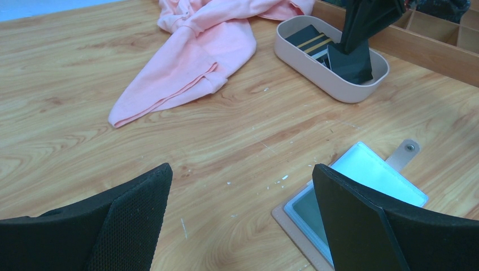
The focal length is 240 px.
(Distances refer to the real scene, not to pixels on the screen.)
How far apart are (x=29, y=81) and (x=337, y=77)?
46.1 centimetres

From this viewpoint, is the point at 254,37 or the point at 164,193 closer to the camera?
the point at 164,193

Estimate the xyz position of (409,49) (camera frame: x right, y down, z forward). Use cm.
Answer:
(30.1, -16.1, 43.8)

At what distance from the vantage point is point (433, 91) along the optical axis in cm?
41.3

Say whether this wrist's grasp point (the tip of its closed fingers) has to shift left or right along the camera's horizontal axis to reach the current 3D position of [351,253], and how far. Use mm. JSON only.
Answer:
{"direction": "right", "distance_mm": 44}

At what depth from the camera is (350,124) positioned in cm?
35.8

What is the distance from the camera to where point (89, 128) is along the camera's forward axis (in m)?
0.325

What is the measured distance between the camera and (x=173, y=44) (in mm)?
383

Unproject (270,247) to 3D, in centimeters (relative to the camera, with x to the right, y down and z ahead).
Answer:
(2.9, 11.6, 25.7)

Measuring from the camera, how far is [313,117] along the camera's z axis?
361mm

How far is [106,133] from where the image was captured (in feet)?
1.059

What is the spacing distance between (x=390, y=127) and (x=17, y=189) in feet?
1.607

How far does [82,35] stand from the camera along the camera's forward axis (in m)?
0.433

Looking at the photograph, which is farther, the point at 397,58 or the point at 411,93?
the point at 397,58

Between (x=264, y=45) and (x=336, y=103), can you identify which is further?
(x=264, y=45)

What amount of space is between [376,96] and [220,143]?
270 mm

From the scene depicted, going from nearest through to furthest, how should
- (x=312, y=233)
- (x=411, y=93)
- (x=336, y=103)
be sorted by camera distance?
(x=312, y=233), (x=336, y=103), (x=411, y=93)

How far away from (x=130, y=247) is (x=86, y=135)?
0.918ft

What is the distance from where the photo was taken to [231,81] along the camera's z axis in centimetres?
39.3

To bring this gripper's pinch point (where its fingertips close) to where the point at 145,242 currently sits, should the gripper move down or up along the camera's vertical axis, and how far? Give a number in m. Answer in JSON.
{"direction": "down", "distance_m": 0.029}

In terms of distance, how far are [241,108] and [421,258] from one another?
1.033ft

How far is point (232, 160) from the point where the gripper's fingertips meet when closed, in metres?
0.164

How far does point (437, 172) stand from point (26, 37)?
26.70 inches

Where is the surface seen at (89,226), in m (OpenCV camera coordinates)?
(-0.045, 0.026, 0.070)

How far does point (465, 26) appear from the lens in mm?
454

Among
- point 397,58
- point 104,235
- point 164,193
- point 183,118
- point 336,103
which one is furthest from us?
point 397,58

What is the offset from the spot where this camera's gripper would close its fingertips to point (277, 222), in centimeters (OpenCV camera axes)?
(3.8, 7.5, 12.2)
